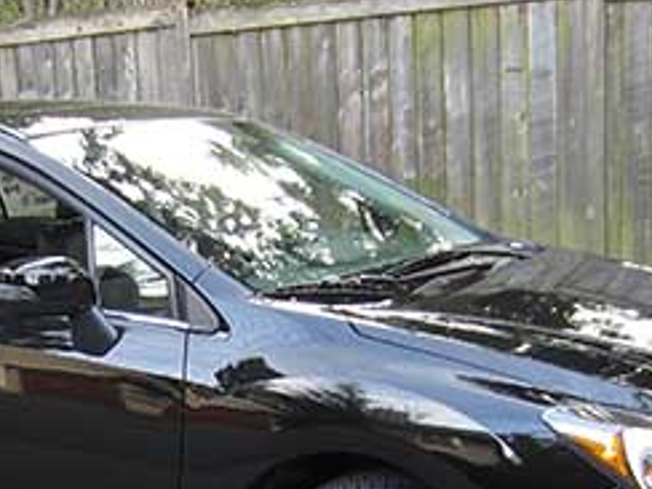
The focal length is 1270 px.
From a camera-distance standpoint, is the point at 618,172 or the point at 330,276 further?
the point at 618,172

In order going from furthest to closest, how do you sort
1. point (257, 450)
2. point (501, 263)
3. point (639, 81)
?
point (639, 81), point (501, 263), point (257, 450)

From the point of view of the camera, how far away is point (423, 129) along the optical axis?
288 inches

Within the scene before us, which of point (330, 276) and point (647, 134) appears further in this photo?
point (647, 134)

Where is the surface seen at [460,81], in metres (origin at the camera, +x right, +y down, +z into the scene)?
(0.73, -0.89, 7.18)

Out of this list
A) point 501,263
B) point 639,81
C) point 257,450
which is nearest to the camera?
point 257,450

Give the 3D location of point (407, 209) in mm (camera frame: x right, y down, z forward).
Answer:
(277, -120, 4527)

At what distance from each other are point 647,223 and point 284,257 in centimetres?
356

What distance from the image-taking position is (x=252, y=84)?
773 cm

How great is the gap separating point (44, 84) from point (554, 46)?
3373 millimetres

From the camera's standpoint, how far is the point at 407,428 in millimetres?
3120

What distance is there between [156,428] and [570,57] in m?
4.15

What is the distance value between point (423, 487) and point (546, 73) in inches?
163

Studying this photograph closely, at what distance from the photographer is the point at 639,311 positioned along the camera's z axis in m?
3.71

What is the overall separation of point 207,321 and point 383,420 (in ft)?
1.93

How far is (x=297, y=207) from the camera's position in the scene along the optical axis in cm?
418

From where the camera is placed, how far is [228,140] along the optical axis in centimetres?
447

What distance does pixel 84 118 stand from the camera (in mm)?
4244

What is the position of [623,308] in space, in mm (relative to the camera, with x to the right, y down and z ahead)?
(828, 183, 3712)

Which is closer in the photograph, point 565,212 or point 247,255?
point 247,255

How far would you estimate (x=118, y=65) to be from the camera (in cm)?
807

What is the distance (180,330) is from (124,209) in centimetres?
44

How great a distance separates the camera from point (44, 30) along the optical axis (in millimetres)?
8293
